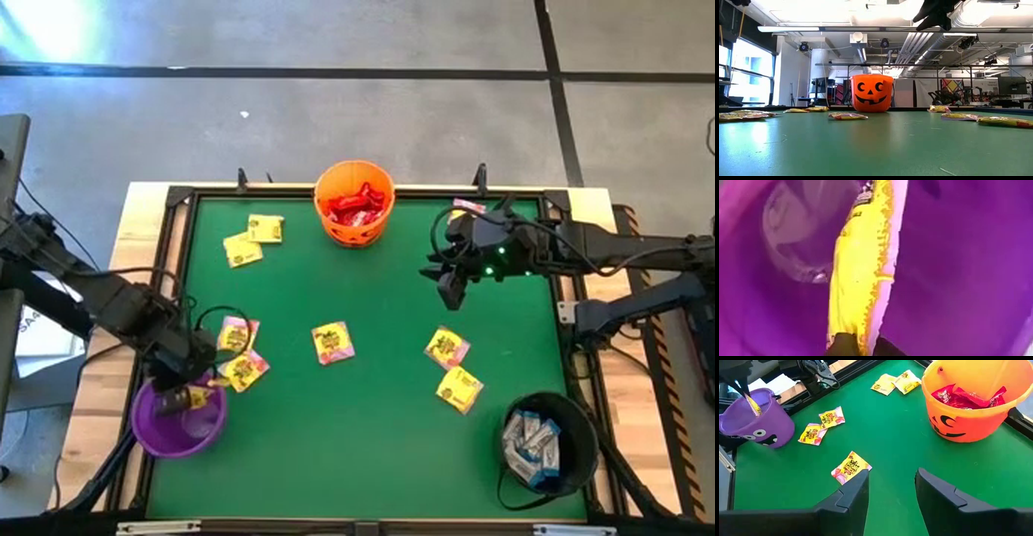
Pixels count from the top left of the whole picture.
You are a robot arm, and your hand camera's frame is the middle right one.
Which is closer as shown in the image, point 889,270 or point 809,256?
point 889,270

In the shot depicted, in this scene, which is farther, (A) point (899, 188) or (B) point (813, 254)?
(B) point (813, 254)

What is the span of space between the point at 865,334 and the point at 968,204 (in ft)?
0.358

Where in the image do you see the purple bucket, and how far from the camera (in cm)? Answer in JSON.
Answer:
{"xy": [965, 309], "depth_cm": 19.8}

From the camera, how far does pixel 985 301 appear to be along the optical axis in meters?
0.188

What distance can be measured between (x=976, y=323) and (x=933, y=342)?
0.028 meters

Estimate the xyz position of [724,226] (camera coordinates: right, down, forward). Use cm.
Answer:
(-4.3, -1.2, 9.4)

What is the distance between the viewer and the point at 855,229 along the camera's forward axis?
0.112 meters

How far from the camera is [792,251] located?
0.791 feet

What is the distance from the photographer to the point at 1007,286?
179 mm

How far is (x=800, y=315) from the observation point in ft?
0.747

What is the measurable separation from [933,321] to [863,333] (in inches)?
4.74

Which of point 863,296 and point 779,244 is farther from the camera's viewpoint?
point 779,244

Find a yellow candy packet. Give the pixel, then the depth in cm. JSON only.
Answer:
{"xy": [871, 255], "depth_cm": 10.2}

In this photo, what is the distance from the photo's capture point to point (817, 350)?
214mm

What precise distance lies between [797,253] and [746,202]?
0.150 meters

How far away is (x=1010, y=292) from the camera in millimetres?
178

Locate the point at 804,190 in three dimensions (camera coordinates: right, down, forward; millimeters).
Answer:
(-47, -51, 228)

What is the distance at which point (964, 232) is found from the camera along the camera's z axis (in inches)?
7.56
